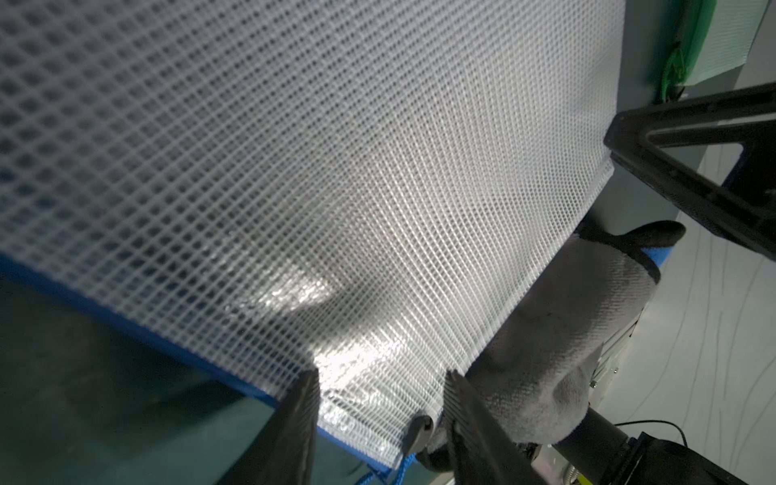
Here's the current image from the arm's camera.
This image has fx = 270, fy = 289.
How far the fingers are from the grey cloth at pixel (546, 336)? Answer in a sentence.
Measured from the fingertips, the grey cloth at pixel (546, 336) is 11.1cm away.
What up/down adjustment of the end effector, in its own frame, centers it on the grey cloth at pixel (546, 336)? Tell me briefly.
Move 3.0cm down.
